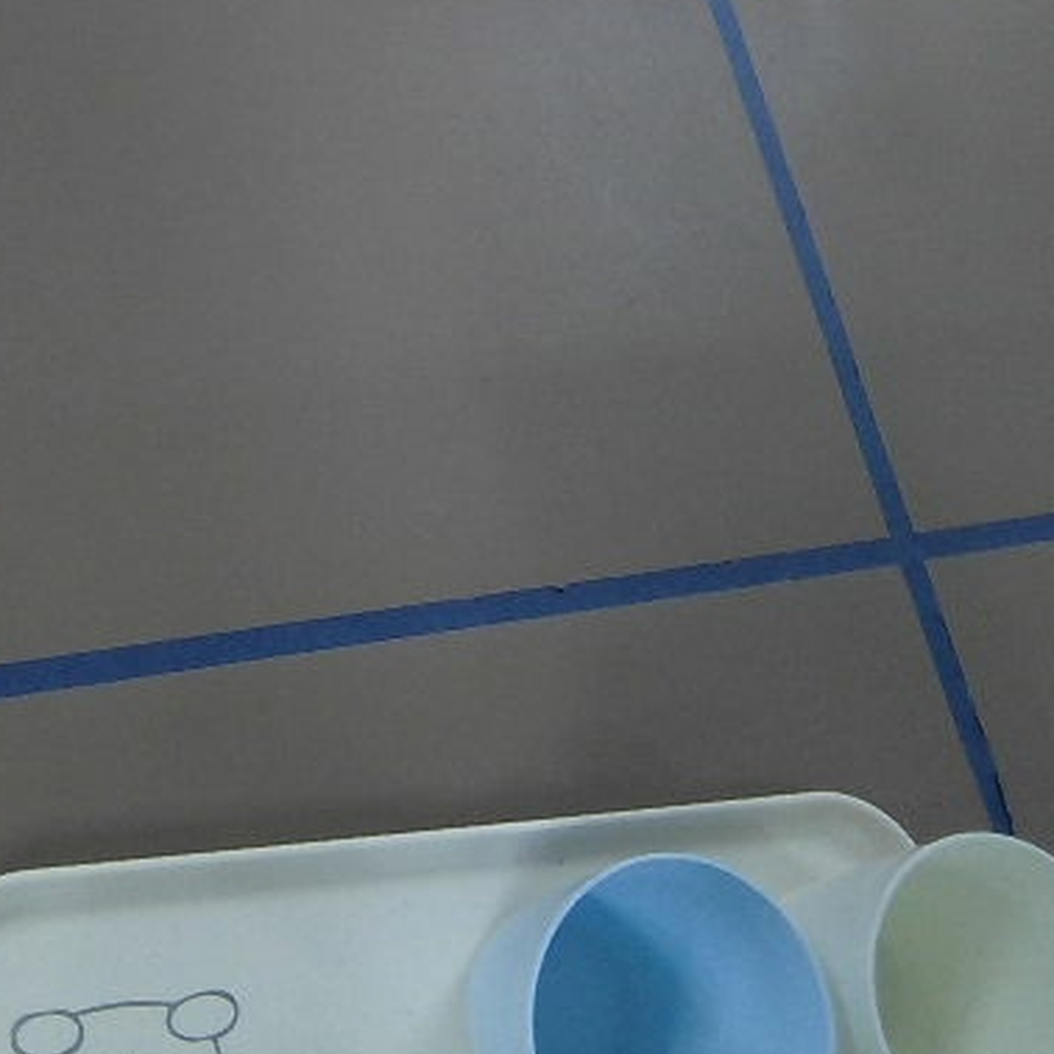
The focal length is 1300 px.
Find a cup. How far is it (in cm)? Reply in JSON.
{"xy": [662, 968], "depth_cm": 35.8}
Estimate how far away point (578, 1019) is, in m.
0.366
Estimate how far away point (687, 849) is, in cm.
40.0
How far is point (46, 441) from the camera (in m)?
0.407
